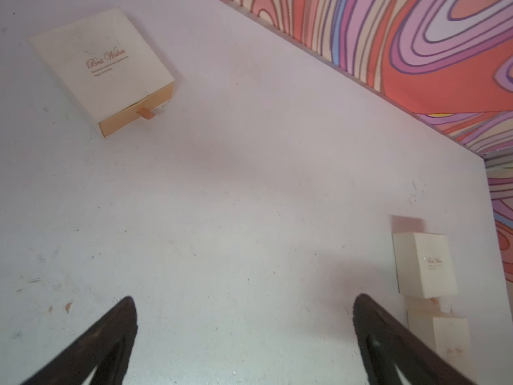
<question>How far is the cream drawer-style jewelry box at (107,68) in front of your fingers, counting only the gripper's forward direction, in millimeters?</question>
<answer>174 millimeters.</answer>
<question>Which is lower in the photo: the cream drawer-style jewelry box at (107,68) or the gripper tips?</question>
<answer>The gripper tips.</answer>
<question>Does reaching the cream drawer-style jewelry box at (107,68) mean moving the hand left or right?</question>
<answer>Left.</answer>
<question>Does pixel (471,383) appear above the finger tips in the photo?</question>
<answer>No.</answer>
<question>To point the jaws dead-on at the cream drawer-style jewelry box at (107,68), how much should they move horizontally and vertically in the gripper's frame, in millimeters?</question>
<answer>130 millimeters left / 88 millimeters up.</answer>
